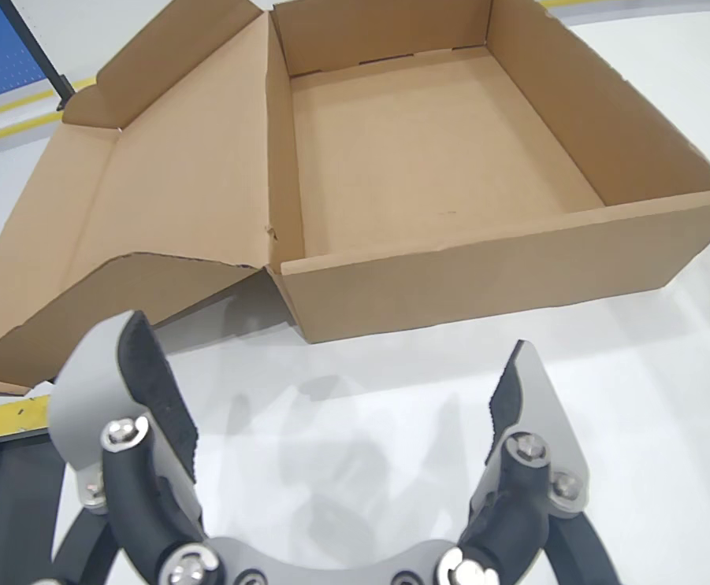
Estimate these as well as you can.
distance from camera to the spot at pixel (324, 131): 0.34 metres
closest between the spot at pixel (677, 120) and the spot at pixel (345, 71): the spot at pixel (677, 120)
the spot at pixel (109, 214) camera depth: 0.31 metres
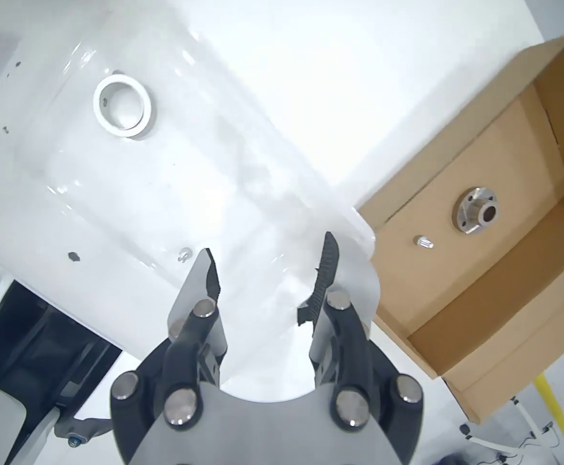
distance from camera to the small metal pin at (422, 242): 0.29 metres
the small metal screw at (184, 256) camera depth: 0.26 metres
